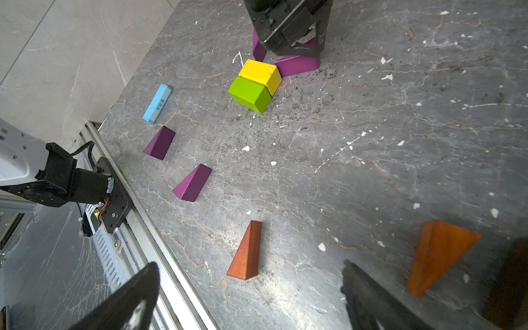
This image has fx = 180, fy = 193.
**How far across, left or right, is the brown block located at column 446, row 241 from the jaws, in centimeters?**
14.5 cm right

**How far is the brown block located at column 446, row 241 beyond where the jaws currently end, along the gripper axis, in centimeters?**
around 4.0 cm

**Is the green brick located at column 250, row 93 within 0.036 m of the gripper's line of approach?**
nope

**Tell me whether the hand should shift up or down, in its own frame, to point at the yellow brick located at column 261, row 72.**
up

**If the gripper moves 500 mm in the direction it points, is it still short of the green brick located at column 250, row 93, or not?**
nope

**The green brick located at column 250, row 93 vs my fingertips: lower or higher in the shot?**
higher

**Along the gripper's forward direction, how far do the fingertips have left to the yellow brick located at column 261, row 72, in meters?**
around 0.240 m

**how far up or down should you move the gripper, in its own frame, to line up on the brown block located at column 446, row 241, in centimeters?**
2.3 cm down

